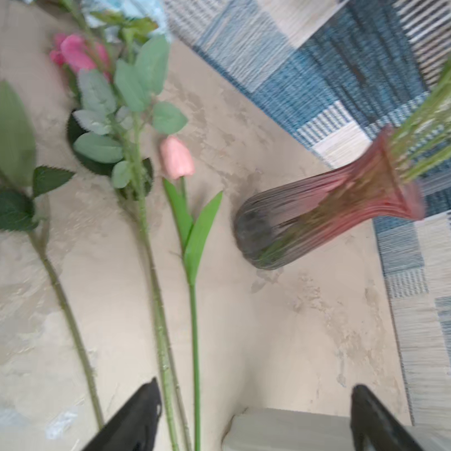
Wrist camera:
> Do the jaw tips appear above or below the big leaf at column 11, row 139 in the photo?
Below.
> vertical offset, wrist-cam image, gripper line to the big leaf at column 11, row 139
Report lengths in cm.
Up by 5.8 cm.
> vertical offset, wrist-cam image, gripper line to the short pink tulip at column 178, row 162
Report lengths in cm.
Up by 2.2 cm.
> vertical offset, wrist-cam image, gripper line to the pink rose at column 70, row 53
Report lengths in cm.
Up by 11.7 cm.
